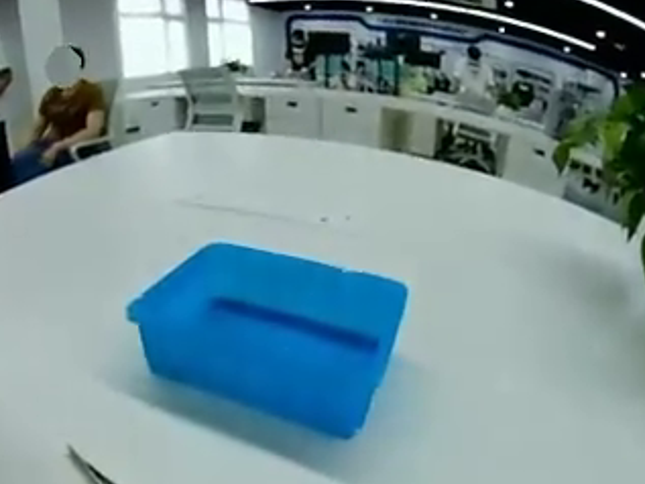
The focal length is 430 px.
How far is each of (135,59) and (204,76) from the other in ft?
7.30

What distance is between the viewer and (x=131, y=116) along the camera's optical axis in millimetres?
3160

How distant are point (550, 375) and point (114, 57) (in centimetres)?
467.8

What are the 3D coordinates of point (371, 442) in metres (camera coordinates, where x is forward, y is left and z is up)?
(0.245, -0.035, -0.120)

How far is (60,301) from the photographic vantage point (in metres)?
0.35

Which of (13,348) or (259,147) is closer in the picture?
(13,348)

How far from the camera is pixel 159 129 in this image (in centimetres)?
310.2

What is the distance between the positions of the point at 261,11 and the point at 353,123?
421.9cm

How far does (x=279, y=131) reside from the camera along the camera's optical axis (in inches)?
110.84

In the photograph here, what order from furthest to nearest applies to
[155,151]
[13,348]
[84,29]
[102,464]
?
[84,29], [155,151], [13,348], [102,464]

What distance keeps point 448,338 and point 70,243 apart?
17.59 inches

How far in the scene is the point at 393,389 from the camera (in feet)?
0.96

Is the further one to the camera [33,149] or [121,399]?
[33,149]

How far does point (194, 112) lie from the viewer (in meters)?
2.96

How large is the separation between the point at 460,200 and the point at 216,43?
18.921 ft

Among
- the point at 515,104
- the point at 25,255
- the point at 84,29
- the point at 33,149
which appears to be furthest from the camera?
the point at 515,104

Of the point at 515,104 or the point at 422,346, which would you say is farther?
the point at 515,104

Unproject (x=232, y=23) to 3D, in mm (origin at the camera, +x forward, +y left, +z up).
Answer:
(5701, 1052, 3287)

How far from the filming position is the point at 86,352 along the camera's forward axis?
0.945ft

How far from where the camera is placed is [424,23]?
516.0 centimetres

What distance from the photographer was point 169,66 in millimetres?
4883

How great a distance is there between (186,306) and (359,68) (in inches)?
208.68

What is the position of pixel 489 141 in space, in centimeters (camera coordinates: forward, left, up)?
(425.1, -178.8, 112.5)
